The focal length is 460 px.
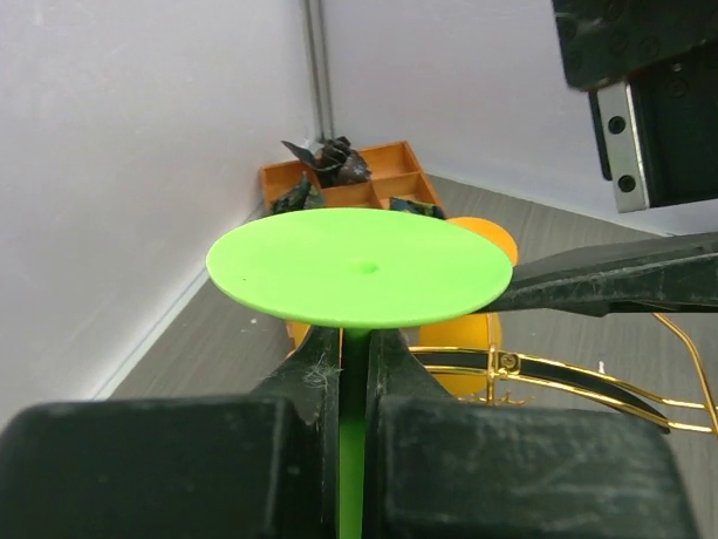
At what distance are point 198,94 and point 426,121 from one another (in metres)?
0.401

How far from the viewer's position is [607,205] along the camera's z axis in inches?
29.98

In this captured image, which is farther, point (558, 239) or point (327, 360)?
point (558, 239)

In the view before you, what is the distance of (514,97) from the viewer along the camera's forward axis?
0.719 m

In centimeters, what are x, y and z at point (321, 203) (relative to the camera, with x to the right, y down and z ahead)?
(-5.6, -9.9, 69.0)

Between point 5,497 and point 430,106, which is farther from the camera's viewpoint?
point 430,106

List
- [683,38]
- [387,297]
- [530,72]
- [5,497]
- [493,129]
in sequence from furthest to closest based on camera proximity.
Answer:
[493,129] → [530,72] → [683,38] → [387,297] → [5,497]

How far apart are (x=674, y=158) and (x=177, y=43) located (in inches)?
21.80

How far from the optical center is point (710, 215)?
71.4cm

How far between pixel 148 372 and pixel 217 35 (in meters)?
0.445

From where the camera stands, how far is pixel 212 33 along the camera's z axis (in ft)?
1.911

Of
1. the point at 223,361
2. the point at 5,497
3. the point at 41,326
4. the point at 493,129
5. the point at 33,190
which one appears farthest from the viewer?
the point at 493,129

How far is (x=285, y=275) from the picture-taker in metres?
0.107

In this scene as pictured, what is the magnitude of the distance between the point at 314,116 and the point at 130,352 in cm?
53.6

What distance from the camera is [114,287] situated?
1.848 ft

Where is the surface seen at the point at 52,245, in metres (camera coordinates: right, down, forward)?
(-0.319, -0.025, 0.472)

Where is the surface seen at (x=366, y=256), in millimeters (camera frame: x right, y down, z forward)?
(2, -4, 121)

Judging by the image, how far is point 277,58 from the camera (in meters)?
0.721

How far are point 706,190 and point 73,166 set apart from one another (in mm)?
524

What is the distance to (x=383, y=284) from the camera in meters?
0.105

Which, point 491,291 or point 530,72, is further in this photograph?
point 530,72

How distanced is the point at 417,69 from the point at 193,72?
1.200ft

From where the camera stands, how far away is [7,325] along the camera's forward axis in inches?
17.83
